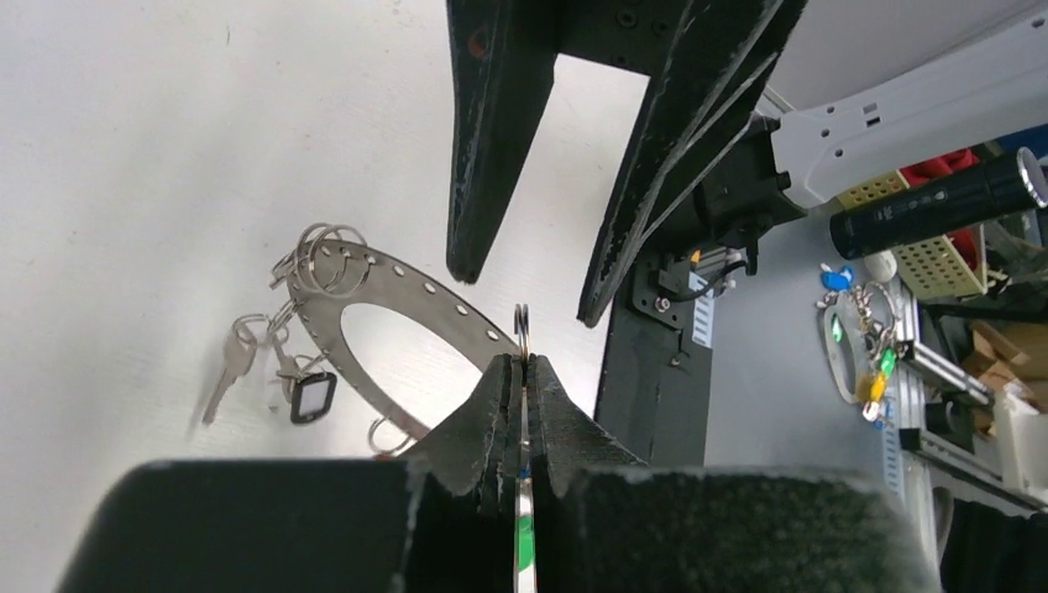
If motion from the black tag located at column 314, row 389's position to the black cylinder located at column 999, row 188's position continued one more equal step, would it end up to the left or right of the black cylinder located at column 999, row 188?

right

Is the claim 'the black tag located at column 314, row 389 is nearer the camera than the black cylinder located at column 999, row 188' false?

no

If the black cylinder located at column 999, row 188 gets towed away from the middle of the image, which side goes first, left or right?

right

In a re-render with exponential distance fog, which would show stronger contrast, the black tag located at column 314, row 389 or the black cylinder located at column 999, row 188?

the black tag

